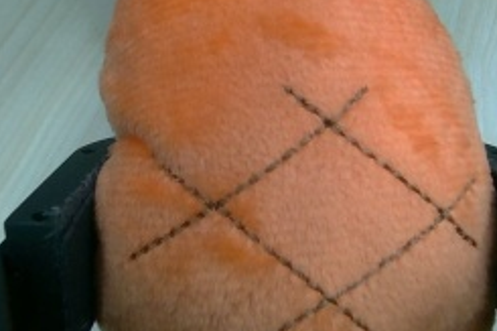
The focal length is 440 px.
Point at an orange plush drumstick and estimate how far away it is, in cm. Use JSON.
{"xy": [297, 226], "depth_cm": 6.1}
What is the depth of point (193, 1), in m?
0.067
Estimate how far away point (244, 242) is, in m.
0.061
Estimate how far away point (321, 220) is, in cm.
6.1
